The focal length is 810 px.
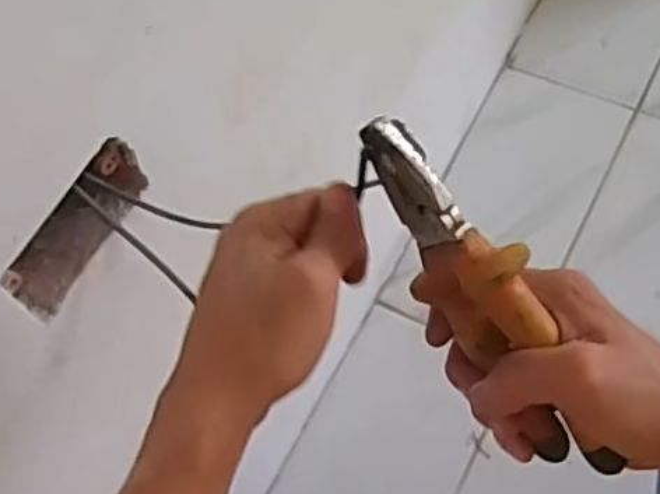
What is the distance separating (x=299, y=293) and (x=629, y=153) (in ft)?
2.621

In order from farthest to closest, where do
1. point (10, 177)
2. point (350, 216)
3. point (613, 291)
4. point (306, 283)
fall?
point (613, 291), point (10, 177), point (350, 216), point (306, 283)

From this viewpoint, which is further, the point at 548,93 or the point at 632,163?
the point at 548,93

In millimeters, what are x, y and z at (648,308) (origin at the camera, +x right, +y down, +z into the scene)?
(381, 74, 948)

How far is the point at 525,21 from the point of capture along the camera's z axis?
1198mm

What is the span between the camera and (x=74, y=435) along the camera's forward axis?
0.509 metres

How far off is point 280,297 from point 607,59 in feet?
3.114

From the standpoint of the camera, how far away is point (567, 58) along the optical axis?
1.151 meters

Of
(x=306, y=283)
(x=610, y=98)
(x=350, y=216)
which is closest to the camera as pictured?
(x=306, y=283)

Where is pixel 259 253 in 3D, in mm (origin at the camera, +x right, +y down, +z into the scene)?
(-31, 3, 362)

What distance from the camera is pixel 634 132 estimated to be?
1039mm

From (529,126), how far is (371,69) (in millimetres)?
423

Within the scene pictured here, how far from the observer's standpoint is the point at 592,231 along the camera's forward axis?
99.1 centimetres

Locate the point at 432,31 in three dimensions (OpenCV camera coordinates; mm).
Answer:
(107, -224, 831)

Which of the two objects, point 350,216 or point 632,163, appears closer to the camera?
point 350,216

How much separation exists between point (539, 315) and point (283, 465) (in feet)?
1.979

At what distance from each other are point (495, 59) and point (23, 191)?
2.426ft

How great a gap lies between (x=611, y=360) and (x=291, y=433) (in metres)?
0.618

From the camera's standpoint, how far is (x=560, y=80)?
3.718ft

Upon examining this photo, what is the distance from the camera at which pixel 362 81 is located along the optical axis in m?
0.728

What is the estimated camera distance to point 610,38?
1.158 metres

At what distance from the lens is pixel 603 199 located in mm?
1003

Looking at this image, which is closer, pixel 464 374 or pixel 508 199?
pixel 464 374
